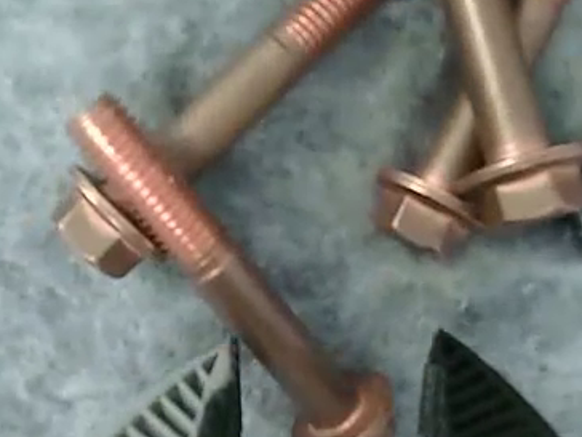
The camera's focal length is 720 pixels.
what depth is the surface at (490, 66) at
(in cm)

12

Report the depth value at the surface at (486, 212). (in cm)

12

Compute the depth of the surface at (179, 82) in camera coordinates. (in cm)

13

